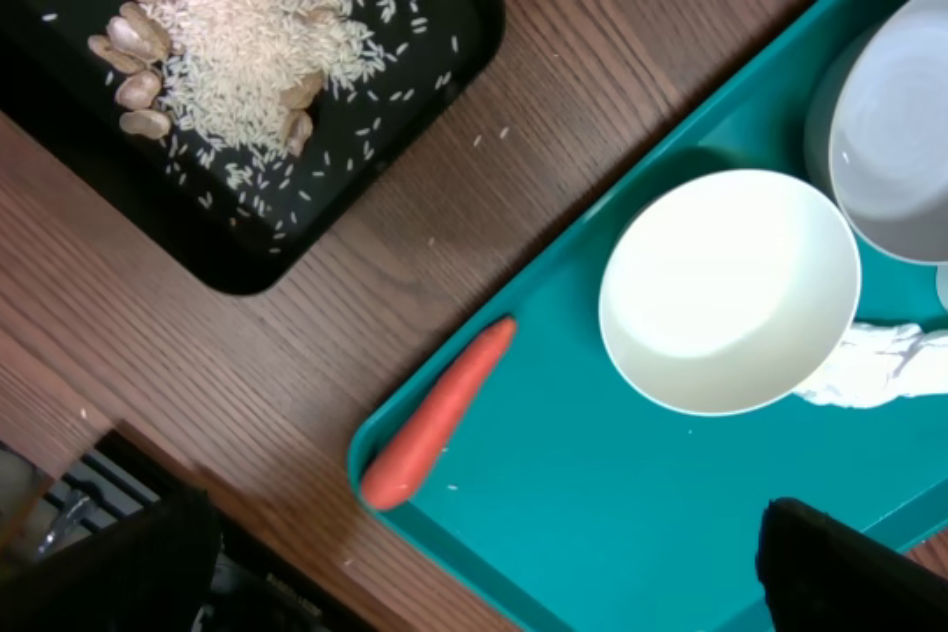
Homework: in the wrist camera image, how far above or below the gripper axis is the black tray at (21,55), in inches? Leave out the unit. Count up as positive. 2.6
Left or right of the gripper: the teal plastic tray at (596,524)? right
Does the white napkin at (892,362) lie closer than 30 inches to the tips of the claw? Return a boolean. True
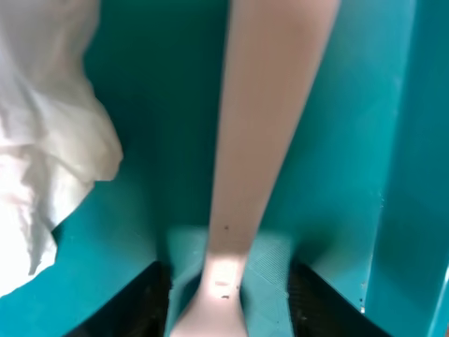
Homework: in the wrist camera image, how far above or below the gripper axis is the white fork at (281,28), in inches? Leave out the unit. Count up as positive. 2.8
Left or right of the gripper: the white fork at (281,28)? right
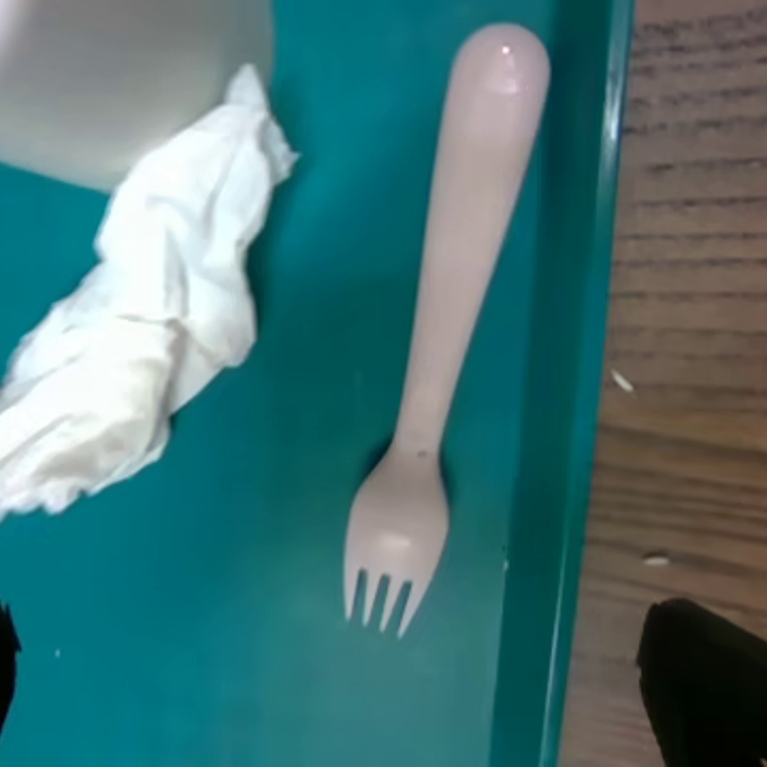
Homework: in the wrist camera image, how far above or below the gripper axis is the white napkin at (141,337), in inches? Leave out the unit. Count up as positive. 0.3
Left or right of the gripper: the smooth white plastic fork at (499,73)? right
